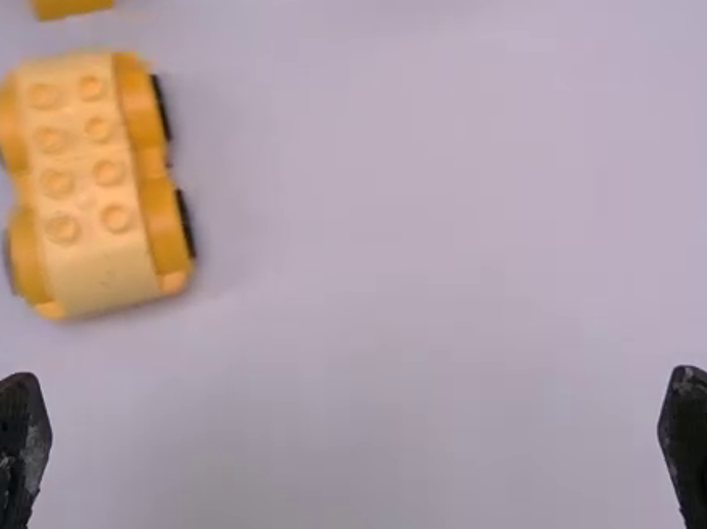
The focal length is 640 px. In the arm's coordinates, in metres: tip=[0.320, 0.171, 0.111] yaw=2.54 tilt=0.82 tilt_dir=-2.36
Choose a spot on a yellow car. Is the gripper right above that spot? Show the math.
Yellow car: pixel (97, 233)
Spot straight below the gripper: (283, 408)
Error right in the picture: about -0.063 m
Error up in the picture: about 0.054 m
Picture right, in the arm's axes = (cos(yaw), sin(yaw)) = (cos(2.54), sin(2.54)) = (-0.824, 0.566)
Picture up, in the arm's axes = (-sin(yaw), cos(yaw)) = (-0.566, -0.824)
Move = error right * picture right + error up * picture up = -0.063 * (-0.824, 0.566) + 0.054 * (-0.566, -0.824) = (0.021, -0.080) m
Target = tip + move = (0.320, 0.171) + (0.021, -0.080) = (0.341, 0.091) m
Length of the move = sqrt(0.021^2 + (-0.080)^2) = 0.083 m
Lined up (within 0.02 m)? 0.083 >= 0.02, so no
